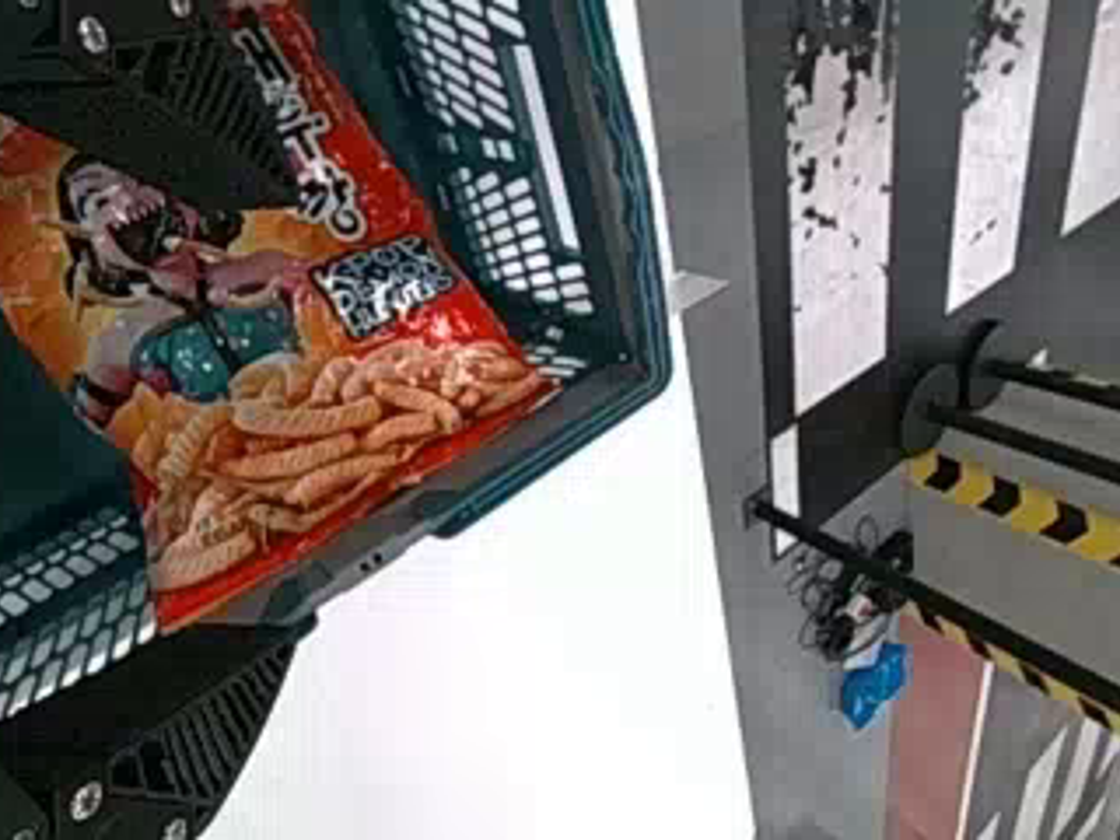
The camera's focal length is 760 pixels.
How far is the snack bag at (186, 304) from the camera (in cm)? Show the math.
Physical span: about 14.8 cm
Edge pixels: (57, 381), (401, 178)
Apparent span = sqrt((401 - 57)^2 + (381 - 178)^2) = 399 px
Distance = focal length * physical span / apparent span = 760 * 14.8 / 399 = 28.2 cm
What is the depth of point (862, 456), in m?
2.342
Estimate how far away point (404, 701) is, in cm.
51.8
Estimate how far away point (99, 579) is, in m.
0.317
